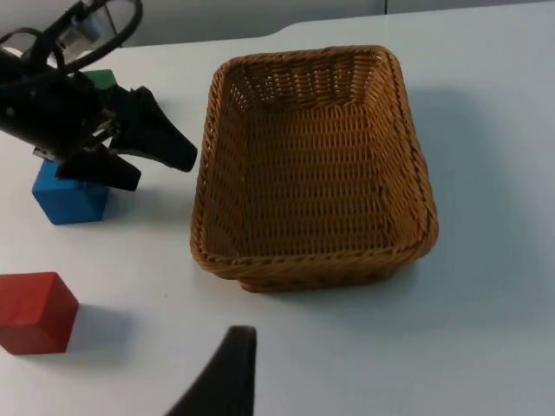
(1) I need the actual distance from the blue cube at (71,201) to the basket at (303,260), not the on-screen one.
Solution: 0.253 meters
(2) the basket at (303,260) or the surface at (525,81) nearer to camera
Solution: the basket at (303,260)
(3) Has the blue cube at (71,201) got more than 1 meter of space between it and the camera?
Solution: no
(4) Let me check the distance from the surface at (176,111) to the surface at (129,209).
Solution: 0.161 meters
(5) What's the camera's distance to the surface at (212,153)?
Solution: 0.490 meters
